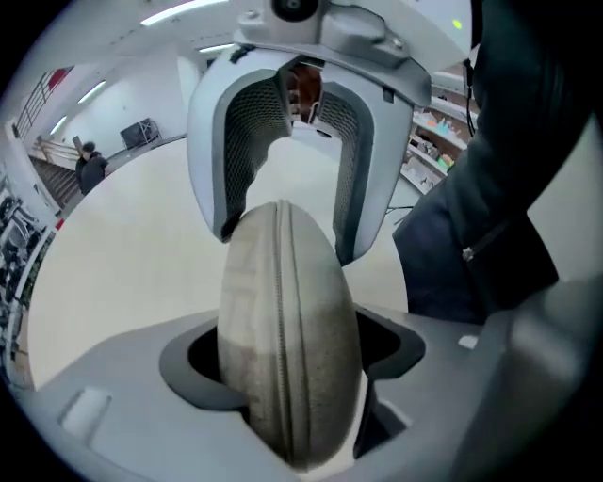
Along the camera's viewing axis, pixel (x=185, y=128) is 279.9 centimetres out.
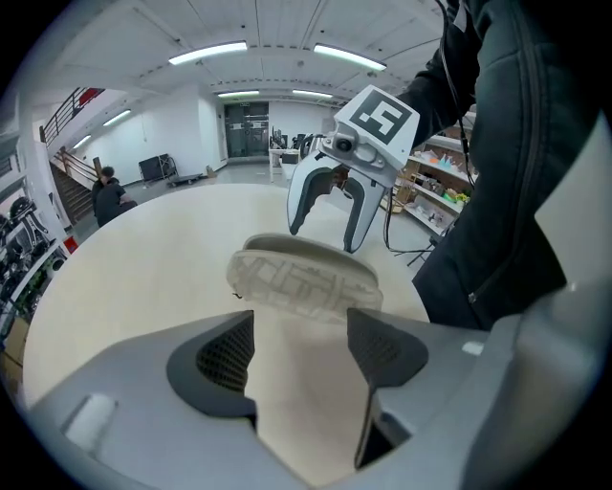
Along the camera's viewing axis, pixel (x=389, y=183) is 14.9 centimetres out.
